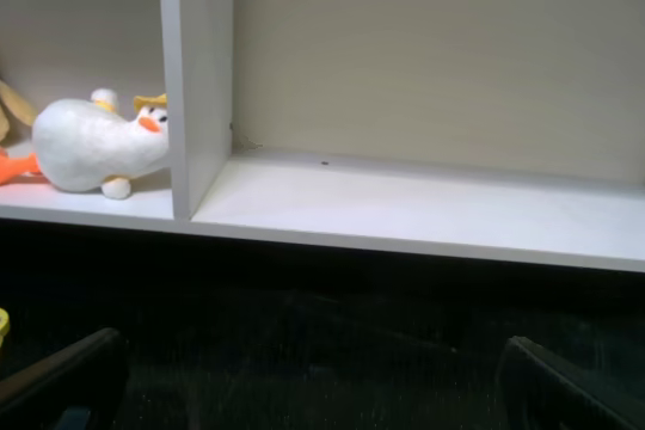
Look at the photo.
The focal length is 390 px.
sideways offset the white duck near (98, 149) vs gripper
17.1 cm left.
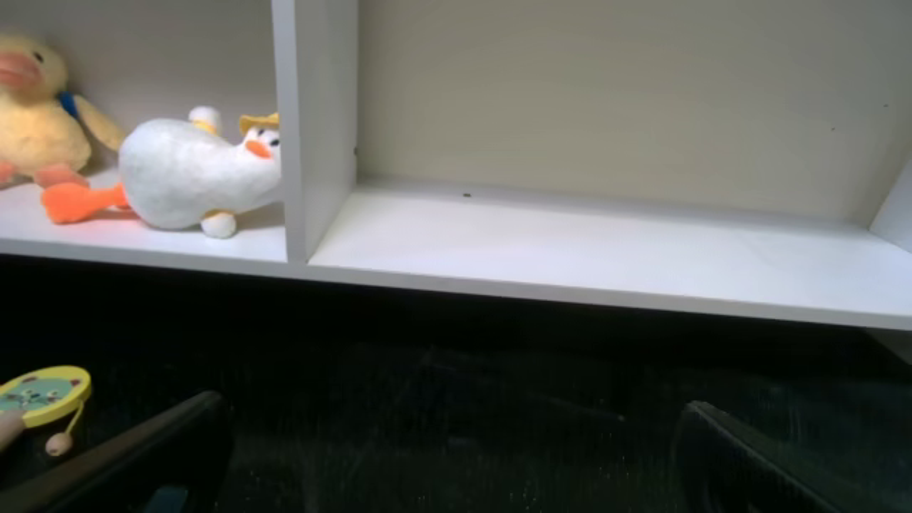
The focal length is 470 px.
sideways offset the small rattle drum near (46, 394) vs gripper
25.3 cm left.
